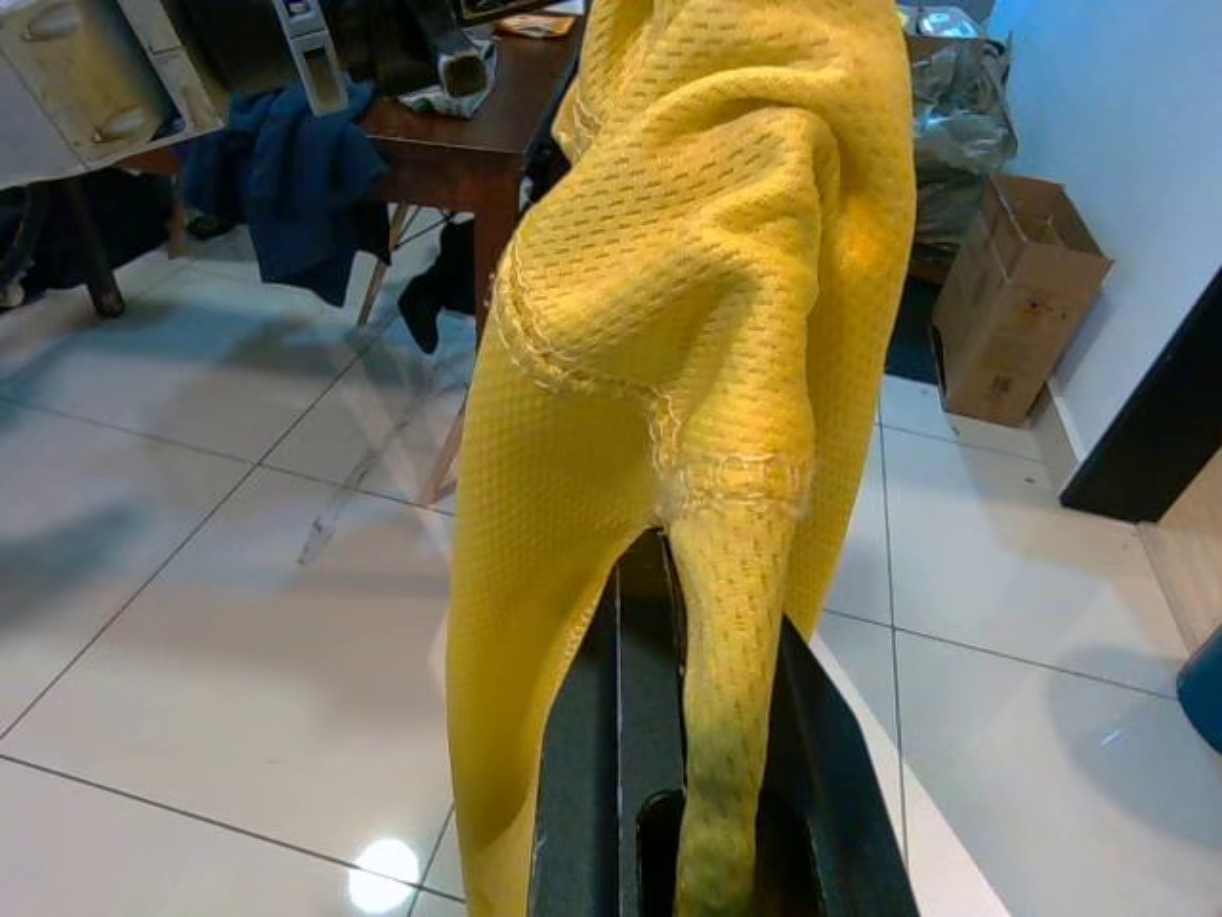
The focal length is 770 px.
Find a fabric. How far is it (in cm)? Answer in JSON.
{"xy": [291, 172], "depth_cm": 80.0}
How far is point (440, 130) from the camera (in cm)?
84.0
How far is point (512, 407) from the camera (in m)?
0.10
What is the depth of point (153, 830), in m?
0.88
